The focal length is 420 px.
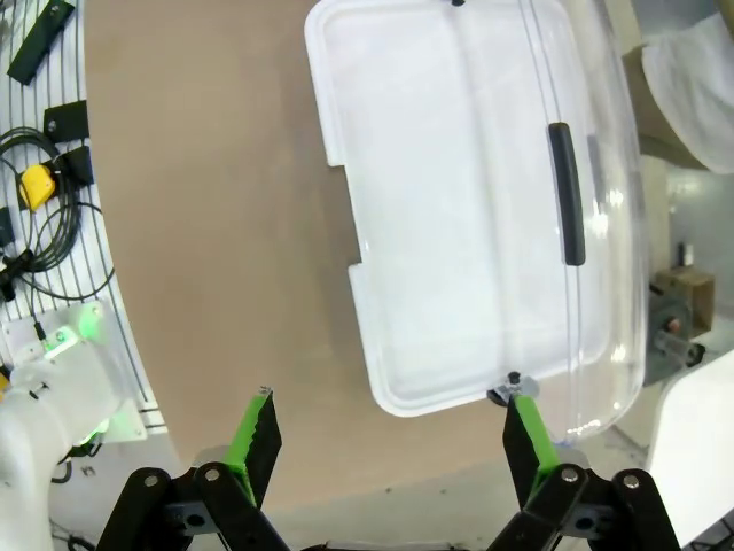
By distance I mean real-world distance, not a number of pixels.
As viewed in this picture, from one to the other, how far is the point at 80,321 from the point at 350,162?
1.419 ft

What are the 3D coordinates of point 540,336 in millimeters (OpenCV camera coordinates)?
(202, 54, 428)

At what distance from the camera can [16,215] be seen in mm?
464

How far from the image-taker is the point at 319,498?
461 mm

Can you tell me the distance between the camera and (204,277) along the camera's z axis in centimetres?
39.5

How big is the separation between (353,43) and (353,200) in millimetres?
156

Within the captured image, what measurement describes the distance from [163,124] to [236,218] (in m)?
0.123

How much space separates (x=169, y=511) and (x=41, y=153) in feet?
1.968

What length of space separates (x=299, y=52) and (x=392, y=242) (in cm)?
20.6

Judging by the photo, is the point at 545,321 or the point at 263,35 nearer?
the point at 263,35

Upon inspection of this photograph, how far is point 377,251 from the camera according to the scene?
399 millimetres

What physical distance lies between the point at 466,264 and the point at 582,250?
177 millimetres

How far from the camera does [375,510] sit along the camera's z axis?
4.570ft

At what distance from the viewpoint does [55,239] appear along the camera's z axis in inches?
18.97

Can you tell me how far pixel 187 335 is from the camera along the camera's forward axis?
40.7 centimetres

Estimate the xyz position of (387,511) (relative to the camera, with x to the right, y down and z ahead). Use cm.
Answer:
(11.3, 82.7, 139.7)

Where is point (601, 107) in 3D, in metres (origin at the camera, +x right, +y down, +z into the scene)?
(0.259, -0.190, 0.361)

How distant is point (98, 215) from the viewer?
0.489m

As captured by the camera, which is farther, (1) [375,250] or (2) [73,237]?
(2) [73,237]

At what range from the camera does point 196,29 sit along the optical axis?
341 mm
